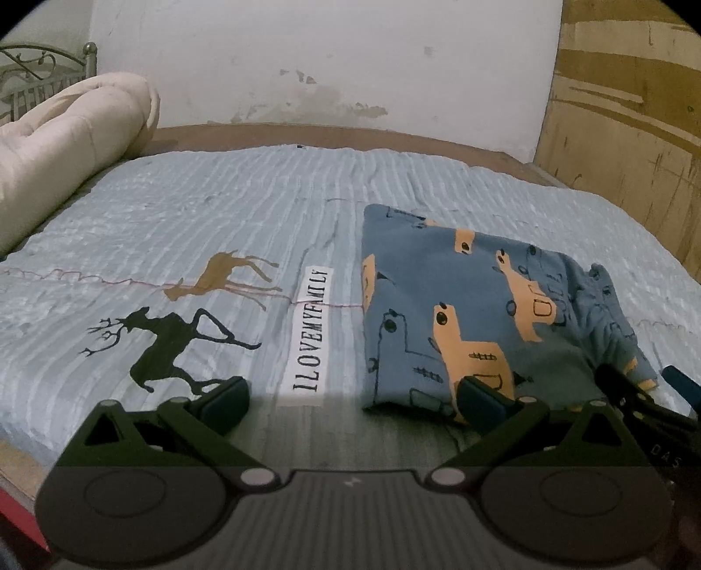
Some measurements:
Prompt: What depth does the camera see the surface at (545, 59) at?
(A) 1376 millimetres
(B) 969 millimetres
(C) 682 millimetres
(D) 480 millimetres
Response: B

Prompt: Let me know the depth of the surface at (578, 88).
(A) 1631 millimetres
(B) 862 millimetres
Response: B

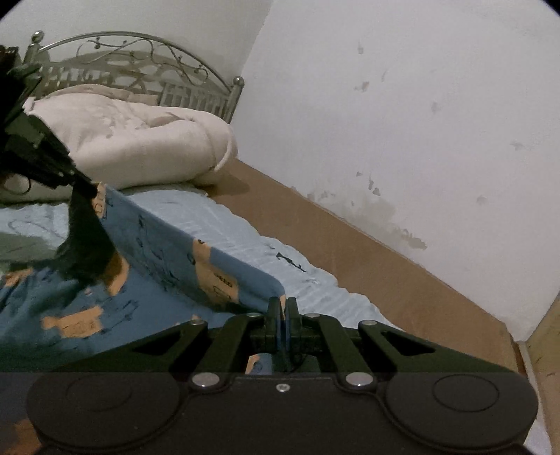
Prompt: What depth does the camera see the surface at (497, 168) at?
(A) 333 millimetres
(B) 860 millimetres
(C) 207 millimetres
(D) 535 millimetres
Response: B

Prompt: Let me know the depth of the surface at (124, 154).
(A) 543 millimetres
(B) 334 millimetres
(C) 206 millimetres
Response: A

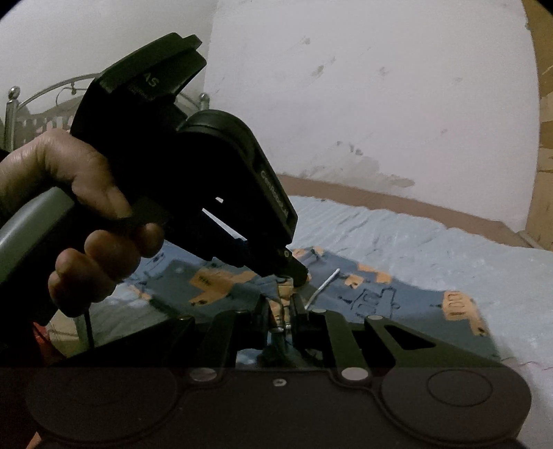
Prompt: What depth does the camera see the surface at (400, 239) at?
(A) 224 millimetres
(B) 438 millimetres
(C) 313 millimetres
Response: B

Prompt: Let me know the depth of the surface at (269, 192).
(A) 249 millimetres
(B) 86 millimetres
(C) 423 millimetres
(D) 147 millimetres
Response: D

